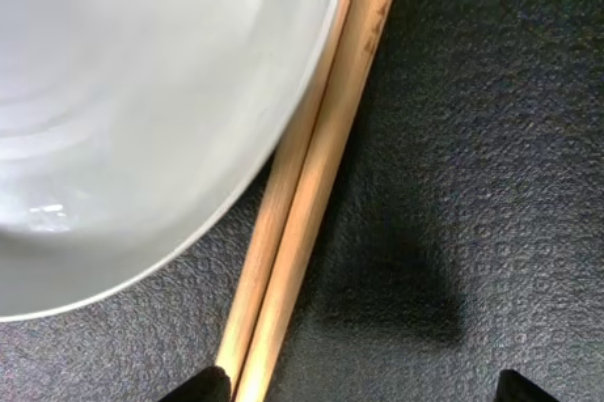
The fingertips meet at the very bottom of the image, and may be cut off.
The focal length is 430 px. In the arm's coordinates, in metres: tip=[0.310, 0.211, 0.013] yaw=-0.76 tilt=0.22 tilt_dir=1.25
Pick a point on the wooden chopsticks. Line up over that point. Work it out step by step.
Wooden chopsticks: pixel (299, 248)
Where the gripper would land: (366, 343)
Offset right in the image ~ -0.017 m
Offset up in the image ~ 0.028 m
Image right, in the arm's axes = (cos(yaw), sin(yaw)) = (cos(-0.76), sin(-0.76)) = (0.725, -0.689)
Image up, in the arm's axes = (-sin(yaw), cos(yaw)) = (0.689, 0.725)
Move = offset right * image right + offset up * image up = -0.017 * (0.725, -0.689) + 0.028 * (0.689, 0.725) = (0.007, 0.032) m
New position = tip + move = (0.310, 0.211) + (0.007, 0.032) = (0.317, 0.243) m
Distance to move = sqrt(0.007**2 + 0.032**2) = 0.033 m
Lined up to begin with (within 0.02 m)? 0.033 >= 0.02, so no
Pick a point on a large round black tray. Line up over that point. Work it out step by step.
Large round black tray: pixel (547, 198)
Where the gripper would land: (366, 343)
Offset right in the image ~ 0.043 m
Offset up in the image ~ 0.041 m
Image right, in the arm's axes = (cos(yaw), sin(yaw)) = (cos(-0.76), sin(-0.76)) = (0.725, -0.689)
Image up, in the arm's axes = (-sin(yaw), cos(yaw)) = (0.689, 0.725)
Move = offset right * image right + offset up * image up = 0.043 * (0.725, -0.689) + 0.041 * (0.689, 0.725) = (0.059, 0.000) m
New position = tip + move = (0.310, 0.211) + (0.059, 0.000) = (0.369, 0.211) m
Distance to move = sqrt(0.059**2 + 0.000**2) = 0.059 m
Lined up to begin with (within 0.02 m)? 0.059 >= 0.02, so no
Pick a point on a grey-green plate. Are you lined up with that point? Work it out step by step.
Grey-green plate: pixel (101, 130)
Where the gripper would land: (366, 343)
Offset right in the image ~ -0.068 m
Offset up in the image ~ 0.057 m
Image right, in the arm's axes = (cos(yaw), sin(yaw)) = (cos(-0.76), sin(-0.76)) = (0.725, -0.689)
Image up, in the arm's axes = (-sin(yaw), cos(yaw)) = (0.689, 0.725)
Move = offset right * image right + offset up * image up = -0.068 * (0.725, -0.689) + 0.057 * (0.689, 0.725) = (-0.010, 0.088) m
New position = tip + move = (0.310, 0.211) + (-0.010, 0.088) = (0.300, 0.299) m
Distance to move = sqrt((-0.010)**2 + 0.088**2) = 0.089 m
Lined up (within 0.02 m)? 0.089 >= 0.02, so no
